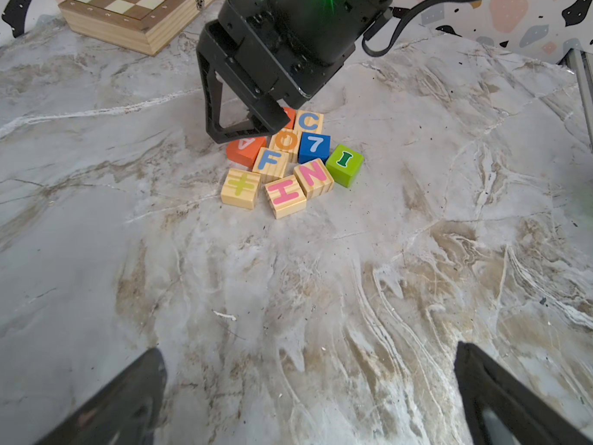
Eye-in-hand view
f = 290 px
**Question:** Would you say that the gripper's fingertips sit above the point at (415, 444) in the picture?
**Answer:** Yes

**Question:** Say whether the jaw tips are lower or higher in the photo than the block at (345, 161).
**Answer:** Lower

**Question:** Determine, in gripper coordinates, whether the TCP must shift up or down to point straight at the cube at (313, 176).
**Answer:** Down

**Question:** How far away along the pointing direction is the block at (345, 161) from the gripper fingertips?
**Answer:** Around 20.3 cm

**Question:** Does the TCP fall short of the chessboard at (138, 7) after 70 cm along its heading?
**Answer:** No

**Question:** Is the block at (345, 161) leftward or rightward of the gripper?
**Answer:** Right

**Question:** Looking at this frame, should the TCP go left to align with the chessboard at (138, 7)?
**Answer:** Yes

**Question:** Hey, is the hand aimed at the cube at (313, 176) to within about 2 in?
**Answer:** Yes

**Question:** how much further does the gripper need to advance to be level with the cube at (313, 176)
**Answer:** Around 19.1 cm

